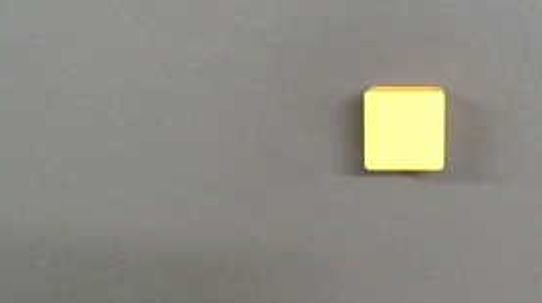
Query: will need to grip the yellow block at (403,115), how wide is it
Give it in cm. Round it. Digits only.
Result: 5
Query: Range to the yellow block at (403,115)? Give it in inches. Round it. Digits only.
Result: 19
